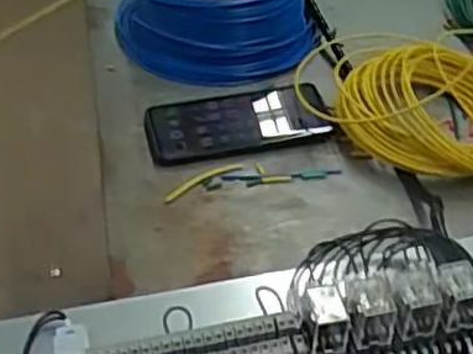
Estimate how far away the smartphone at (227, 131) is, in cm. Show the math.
Edge pixels: (150, 154), (331, 124)
Physical size across the line of sight ≈ 16.4 cm
Size in the image = √((331 − 150)² + (154 − 124)²) = 183 px
Focal length ≈ 780 px
Distance from the camera = focal length × physical size / size in the image = 780 × 16.4 / 183 = 69.9 cm
